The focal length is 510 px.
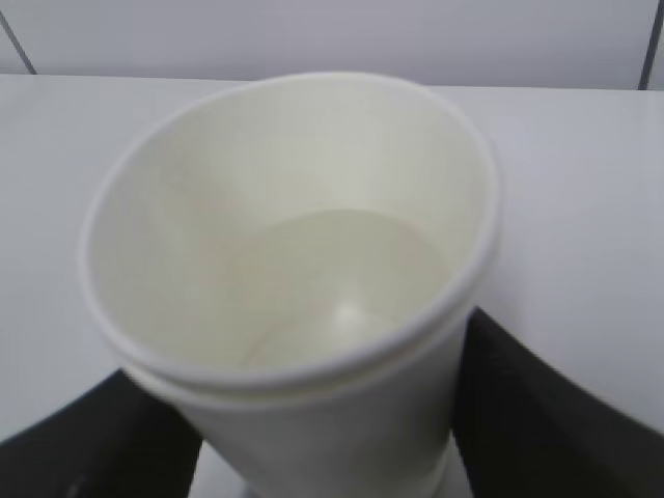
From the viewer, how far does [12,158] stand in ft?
0.98

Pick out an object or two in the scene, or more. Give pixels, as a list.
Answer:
- cup [292,208]

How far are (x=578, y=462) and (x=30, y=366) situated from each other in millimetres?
185

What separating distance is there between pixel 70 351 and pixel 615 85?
0.27 m

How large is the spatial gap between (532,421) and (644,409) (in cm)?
7.9

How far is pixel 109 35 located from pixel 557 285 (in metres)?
0.32

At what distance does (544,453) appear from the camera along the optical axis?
78mm

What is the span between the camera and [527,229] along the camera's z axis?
0.19 m

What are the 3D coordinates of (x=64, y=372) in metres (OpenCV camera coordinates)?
(-0.095, 0.050, 0.181)

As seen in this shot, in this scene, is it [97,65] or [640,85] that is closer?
[640,85]

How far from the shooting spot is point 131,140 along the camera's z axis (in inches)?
11.35

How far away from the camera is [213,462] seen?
0.484 feet

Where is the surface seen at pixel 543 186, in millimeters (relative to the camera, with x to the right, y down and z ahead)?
(83, -18, 204)

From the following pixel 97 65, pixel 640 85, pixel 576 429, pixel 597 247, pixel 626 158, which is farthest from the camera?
pixel 97 65

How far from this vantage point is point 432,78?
287 millimetres

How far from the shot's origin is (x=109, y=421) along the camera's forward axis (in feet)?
0.25

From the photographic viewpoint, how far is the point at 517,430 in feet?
0.28
